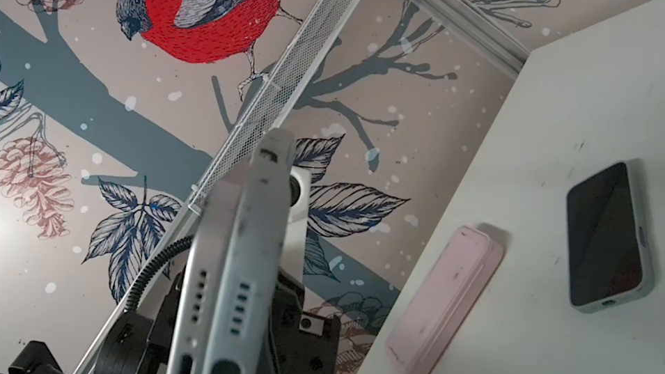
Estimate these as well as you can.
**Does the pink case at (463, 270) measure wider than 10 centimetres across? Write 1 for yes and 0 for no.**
0

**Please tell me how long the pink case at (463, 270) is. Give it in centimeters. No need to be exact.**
around 20 centimetres

